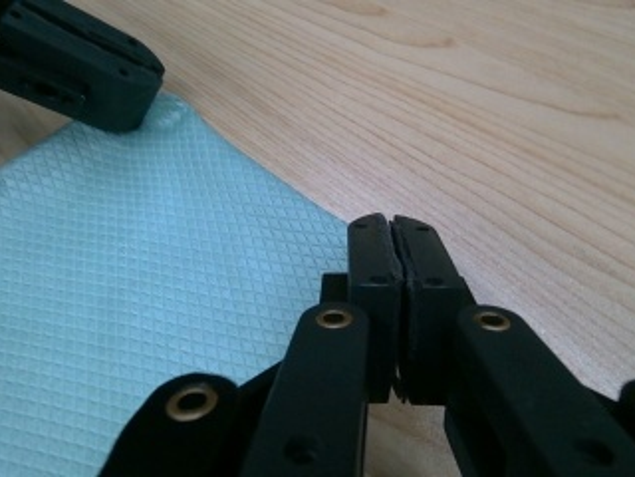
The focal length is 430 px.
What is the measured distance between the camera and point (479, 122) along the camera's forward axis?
141 millimetres

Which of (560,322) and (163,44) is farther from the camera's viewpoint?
(163,44)

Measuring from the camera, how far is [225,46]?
17.6cm

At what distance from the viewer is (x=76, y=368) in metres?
0.115

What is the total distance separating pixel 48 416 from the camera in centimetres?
11.0

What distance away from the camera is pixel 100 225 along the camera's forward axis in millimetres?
138

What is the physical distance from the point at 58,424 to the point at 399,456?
82 mm

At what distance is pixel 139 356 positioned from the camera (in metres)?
0.115

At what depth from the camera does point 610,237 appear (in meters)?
0.114

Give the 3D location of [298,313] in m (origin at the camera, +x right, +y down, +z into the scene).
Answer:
(-0.004, 0.019, 0.108)

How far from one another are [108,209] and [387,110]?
97 mm

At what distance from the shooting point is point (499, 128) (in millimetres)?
138

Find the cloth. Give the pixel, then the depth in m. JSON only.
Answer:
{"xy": [112, 297], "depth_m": 0.125}

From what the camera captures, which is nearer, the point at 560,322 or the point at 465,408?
the point at 465,408

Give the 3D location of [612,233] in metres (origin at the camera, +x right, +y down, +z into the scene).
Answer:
(0.083, -0.001, 0.115)

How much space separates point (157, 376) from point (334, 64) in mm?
122

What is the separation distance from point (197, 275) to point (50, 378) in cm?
4.3

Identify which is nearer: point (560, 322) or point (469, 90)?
point (560, 322)
